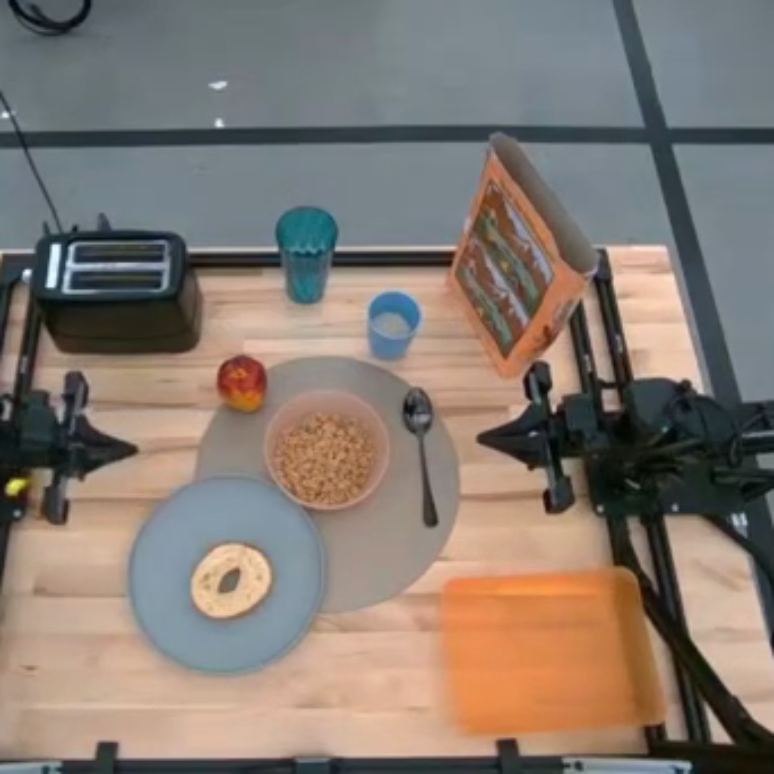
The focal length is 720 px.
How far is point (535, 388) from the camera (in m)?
0.90
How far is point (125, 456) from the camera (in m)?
0.88
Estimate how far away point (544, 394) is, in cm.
89.7
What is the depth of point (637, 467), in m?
0.92
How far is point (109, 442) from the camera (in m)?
0.87
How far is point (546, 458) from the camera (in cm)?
85.3
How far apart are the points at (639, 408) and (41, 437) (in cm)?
65.9
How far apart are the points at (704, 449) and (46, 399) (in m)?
0.77
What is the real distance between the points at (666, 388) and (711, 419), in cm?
11.7
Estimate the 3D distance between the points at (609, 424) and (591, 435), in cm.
7.5
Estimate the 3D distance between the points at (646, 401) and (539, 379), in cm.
12.7
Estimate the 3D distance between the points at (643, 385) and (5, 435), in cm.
73.1
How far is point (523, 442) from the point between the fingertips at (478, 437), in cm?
5.3
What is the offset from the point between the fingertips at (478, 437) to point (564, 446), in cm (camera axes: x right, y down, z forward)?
9.3, 0.8, -3.2
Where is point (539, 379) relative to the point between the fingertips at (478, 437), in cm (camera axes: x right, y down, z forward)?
7.4, -7.2, -0.2
